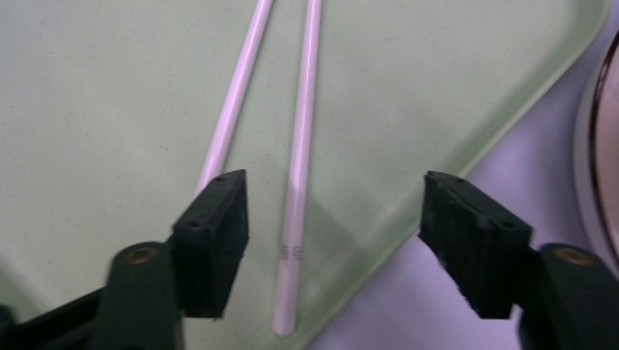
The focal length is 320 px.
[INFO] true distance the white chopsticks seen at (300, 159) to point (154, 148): 62 mm
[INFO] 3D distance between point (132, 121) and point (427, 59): 128 mm
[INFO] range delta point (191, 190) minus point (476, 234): 59 mm
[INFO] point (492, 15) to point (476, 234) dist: 113 mm
